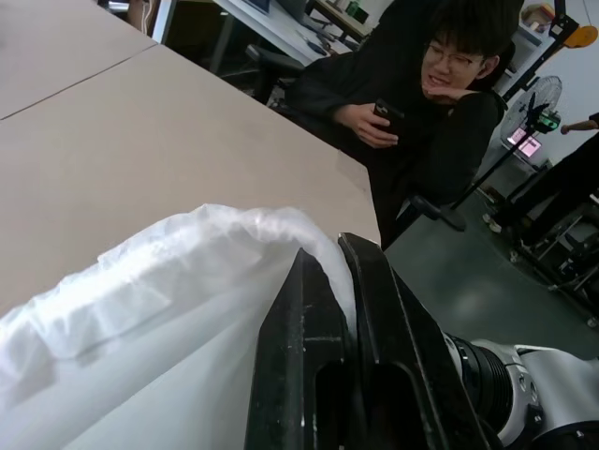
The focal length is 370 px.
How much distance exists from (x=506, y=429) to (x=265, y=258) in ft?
0.767

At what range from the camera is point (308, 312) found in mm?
65

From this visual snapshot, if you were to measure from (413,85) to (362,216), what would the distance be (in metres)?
0.572

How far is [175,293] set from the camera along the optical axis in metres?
0.095

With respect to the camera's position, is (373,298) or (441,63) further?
(441,63)

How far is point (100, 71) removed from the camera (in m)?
0.387

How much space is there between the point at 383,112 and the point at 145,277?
0.906m

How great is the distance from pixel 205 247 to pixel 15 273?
150mm

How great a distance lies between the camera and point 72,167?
0.272 metres

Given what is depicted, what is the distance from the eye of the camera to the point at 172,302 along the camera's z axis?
0.095 metres

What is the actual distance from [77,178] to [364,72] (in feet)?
2.767

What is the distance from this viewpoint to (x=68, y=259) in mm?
217

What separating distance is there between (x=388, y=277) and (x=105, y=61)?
45.3cm

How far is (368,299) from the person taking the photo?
66mm

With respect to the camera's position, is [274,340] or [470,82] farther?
[470,82]

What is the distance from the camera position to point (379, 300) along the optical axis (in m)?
0.066

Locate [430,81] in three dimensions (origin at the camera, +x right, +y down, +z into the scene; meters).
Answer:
(0.312, -0.350, 0.888)

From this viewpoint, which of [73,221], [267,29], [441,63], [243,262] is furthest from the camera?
[267,29]

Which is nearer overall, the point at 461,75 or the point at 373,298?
the point at 373,298

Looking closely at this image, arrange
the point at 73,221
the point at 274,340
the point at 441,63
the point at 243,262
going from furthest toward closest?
the point at 441,63, the point at 73,221, the point at 243,262, the point at 274,340

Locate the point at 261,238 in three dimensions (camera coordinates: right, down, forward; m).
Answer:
(-0.009, 0.003, 0.089)

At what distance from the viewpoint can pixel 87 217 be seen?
0.811 ft

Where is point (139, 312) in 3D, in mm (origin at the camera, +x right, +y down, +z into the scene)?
(-42, 22, 97)
